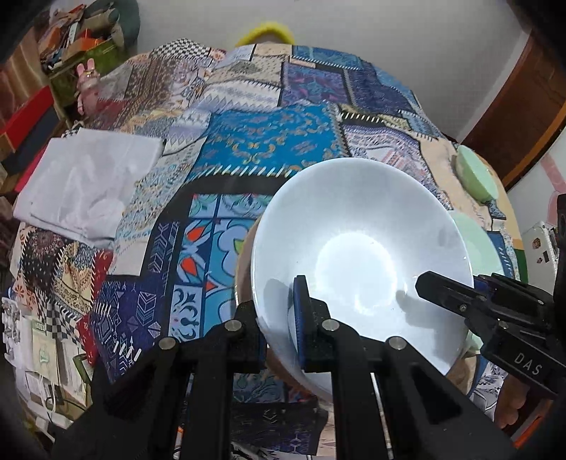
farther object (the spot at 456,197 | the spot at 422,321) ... spot at 456,197
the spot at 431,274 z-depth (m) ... 0.11
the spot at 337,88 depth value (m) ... 0.54
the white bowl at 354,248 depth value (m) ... 0.15
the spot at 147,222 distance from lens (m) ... 0.21
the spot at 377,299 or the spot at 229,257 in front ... spot at 377,299
